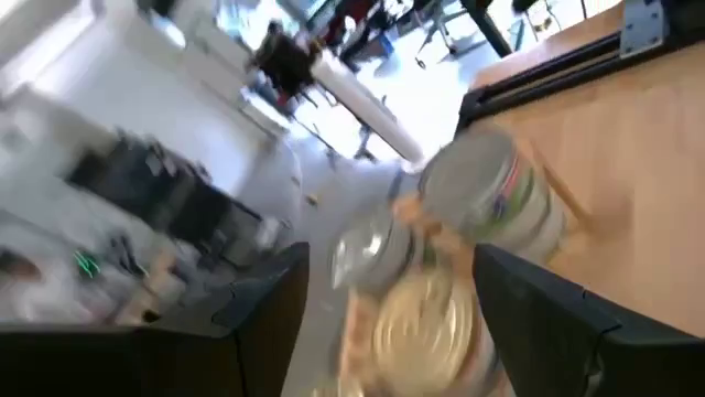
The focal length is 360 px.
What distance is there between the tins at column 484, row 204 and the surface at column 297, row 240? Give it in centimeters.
312.0 cm

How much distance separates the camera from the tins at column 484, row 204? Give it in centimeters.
28.0 cm

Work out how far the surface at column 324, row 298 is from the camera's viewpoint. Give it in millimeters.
2500 mm

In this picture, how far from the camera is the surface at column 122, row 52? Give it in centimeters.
395.2 cm

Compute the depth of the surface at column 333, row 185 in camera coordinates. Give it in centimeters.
331.9 cm

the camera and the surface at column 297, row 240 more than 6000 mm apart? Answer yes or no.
no

